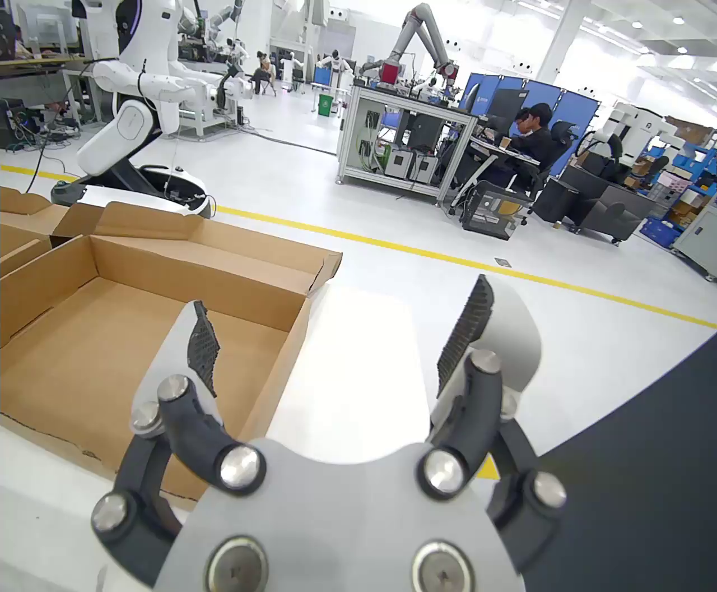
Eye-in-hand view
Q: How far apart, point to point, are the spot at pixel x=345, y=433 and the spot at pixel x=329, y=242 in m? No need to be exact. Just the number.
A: 1.8
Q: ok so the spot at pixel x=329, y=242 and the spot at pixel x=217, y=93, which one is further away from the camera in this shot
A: spot at pixel x=329, y=242
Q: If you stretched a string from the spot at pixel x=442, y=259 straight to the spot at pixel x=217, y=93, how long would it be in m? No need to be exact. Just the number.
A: 1.8
